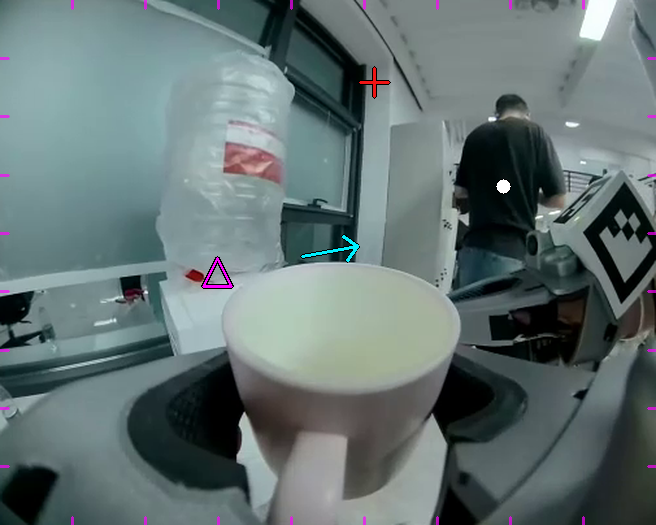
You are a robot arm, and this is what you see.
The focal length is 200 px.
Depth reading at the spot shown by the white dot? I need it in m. 0.56
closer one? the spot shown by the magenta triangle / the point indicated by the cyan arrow spot shown by the magenta triangle
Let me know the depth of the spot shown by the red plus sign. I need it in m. 1.28
